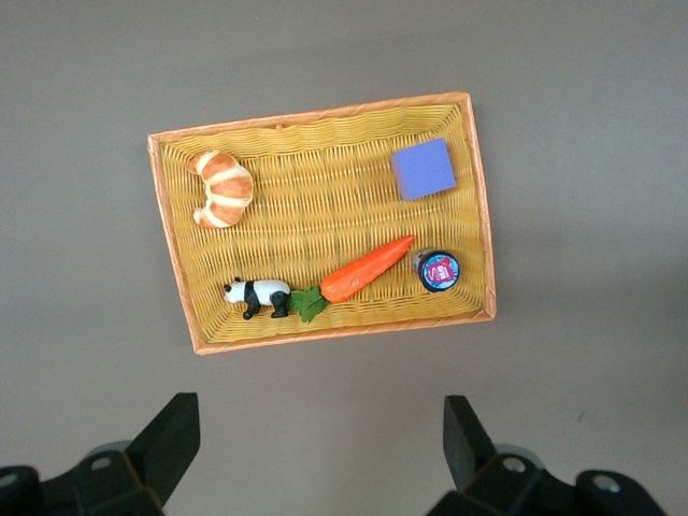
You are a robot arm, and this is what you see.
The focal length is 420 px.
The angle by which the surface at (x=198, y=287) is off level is 61°.
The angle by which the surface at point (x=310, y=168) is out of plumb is 88°.
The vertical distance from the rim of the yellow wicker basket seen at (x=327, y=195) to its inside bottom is 0.06 m.
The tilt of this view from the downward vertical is 7°.
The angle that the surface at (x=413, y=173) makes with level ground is 2°.
